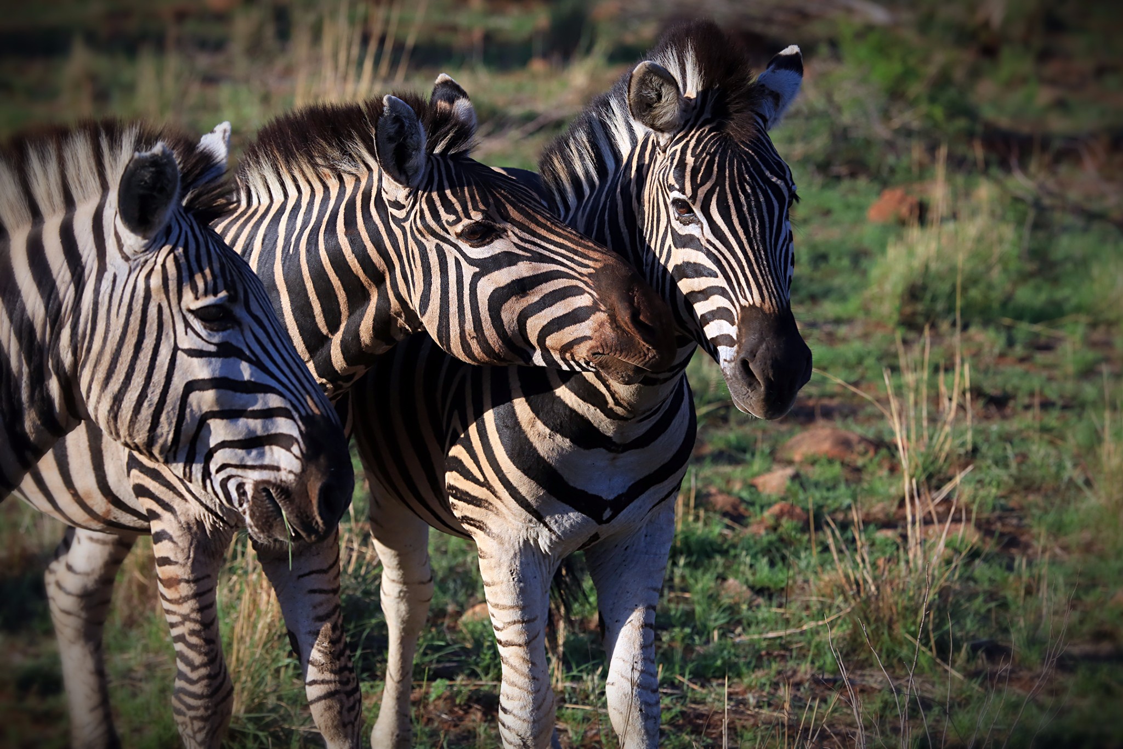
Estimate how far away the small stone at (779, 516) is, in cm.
1168.0
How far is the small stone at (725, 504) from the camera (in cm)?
1207.0
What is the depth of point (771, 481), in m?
12.508
